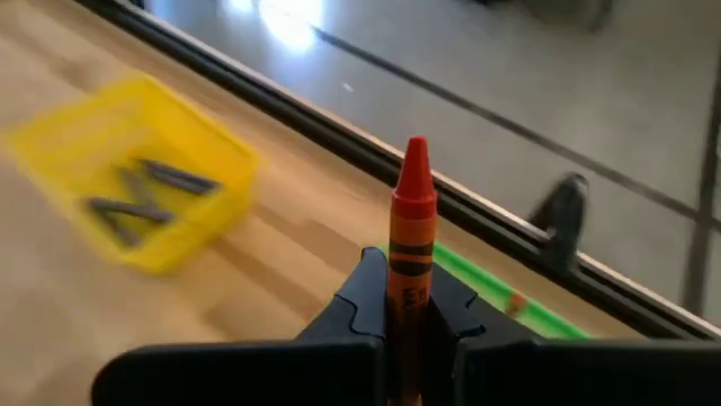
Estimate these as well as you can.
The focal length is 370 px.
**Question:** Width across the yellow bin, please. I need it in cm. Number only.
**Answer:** 15.1

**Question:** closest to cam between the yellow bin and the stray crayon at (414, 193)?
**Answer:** stray crayon

